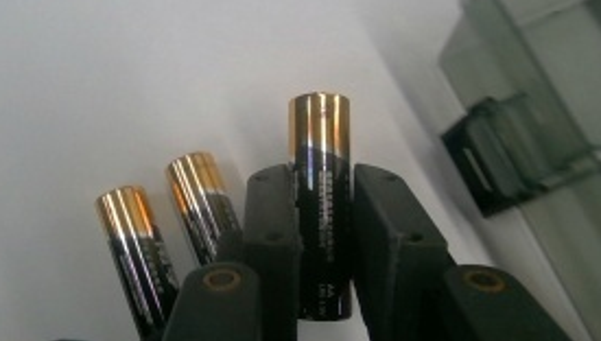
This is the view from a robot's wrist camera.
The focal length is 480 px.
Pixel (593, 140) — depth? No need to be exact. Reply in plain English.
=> Looks like 143 mm.
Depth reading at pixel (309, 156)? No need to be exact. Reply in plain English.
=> Looks like 96 mm.
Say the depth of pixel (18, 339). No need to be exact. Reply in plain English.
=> 125 mm, roughly.
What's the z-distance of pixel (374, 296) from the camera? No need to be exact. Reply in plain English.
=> Around 81 mm.
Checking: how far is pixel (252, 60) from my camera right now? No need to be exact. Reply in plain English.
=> I'd estimate 149 mm.
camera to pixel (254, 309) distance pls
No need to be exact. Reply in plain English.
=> About 63 mm from the camera.
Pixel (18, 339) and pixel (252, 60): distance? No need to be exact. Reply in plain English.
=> About 106 mm.
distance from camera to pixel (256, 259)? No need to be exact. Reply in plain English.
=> It's 74 mm away.
